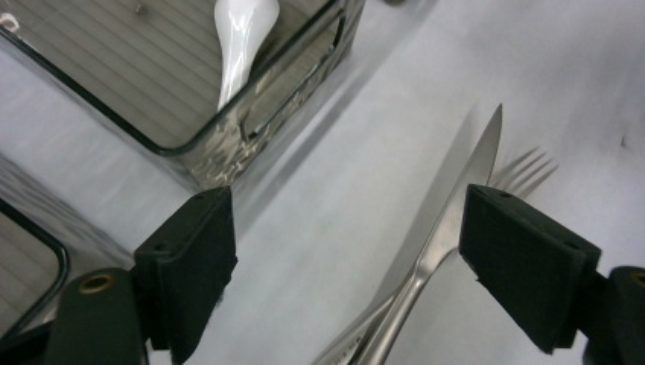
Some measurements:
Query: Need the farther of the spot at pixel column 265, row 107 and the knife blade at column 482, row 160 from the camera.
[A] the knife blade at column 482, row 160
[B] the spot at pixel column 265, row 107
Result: [A]
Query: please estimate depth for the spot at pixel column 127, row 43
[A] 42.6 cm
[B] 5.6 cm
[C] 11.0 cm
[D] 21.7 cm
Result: [D]
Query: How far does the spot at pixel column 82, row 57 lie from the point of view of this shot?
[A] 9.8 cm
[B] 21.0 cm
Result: [B]
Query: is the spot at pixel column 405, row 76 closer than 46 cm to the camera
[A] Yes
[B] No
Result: [A]
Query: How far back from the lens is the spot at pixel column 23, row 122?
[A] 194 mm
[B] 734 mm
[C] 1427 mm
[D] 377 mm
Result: [A]
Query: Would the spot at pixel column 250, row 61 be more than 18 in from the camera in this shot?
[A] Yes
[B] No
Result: [B]
